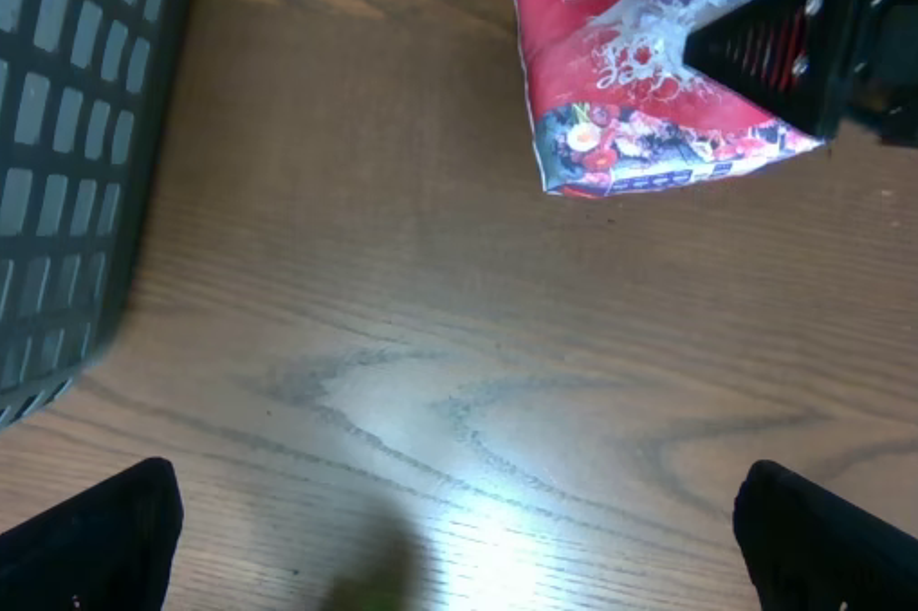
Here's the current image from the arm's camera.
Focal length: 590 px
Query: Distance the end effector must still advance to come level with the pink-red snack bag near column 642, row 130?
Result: 20.5 centimetres forward.
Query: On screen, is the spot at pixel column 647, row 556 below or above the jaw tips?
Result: In the image, the spot at pixel column 647, row 556 is below the jaw tips.
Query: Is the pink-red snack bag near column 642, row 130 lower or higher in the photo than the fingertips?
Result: The pink-red snack bag near column 642, row 130 is higher in the photo.
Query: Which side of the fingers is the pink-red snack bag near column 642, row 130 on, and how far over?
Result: I'd say 8.8 centimetres to the right.
